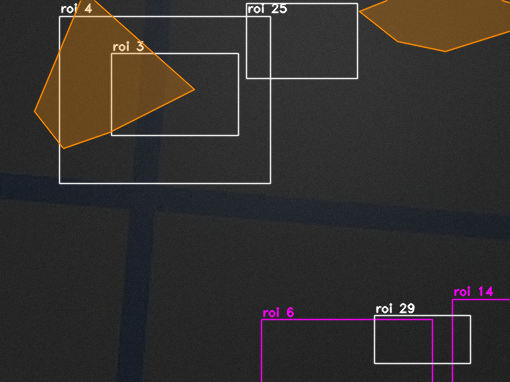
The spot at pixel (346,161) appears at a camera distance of 36.9 cm.
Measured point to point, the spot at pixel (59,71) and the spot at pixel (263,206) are 9.6 cm apart.
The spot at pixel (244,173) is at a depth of 36.1 cm.
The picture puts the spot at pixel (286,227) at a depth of 36.3 cm.
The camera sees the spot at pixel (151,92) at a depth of 35.5 cm.
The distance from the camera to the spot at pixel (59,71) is 34.8 cm.
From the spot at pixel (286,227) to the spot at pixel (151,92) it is 7.5 cm.
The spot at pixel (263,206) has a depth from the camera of 36.2 cm.
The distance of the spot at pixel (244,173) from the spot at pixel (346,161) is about 4.1 cm.
